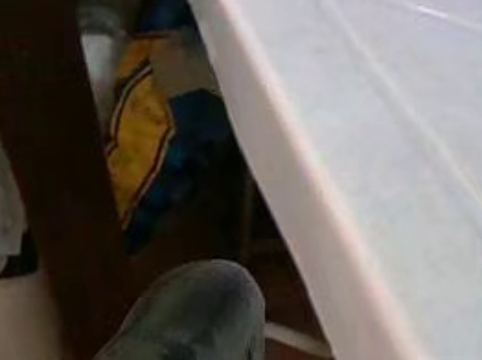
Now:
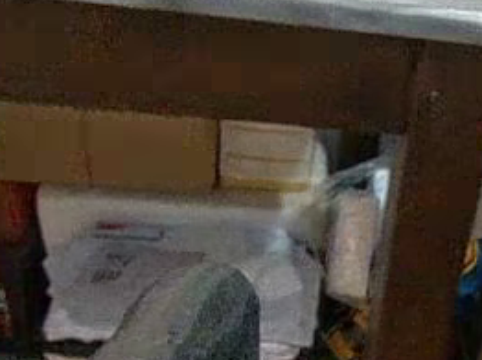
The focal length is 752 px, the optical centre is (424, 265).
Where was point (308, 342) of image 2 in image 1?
[15, 249]
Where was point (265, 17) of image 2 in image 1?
out of view
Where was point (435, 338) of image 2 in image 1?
[101, 221]
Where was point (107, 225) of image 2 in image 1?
out of view
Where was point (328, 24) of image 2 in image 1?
out of view
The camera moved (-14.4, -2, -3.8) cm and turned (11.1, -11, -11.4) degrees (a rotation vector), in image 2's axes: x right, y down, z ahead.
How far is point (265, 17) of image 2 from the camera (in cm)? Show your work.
Same point in image 1: out of view, so can't triangulate
Depth by eye ≈ 45.0 cm
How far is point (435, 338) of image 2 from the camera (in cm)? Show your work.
Same point in image 1: (101, 221)
Lens distortion: small
Corrected for the turn = (101, 221) rotated by (-11.1, 11, 11.4) degrees = (260, 319)
Parallax in x = 260 − 435 = -175 px
Pixels from centre = 260 − 424 = -164 px
Depth = (focal length × move right − pixels from centre × move ahead) / parallax = (752 × (-14.4) − (-164) × (-3.8)) / (-175) = (-10828.8 − 623.2) / (-175) = -11452 / (-175) = 65.4 cm
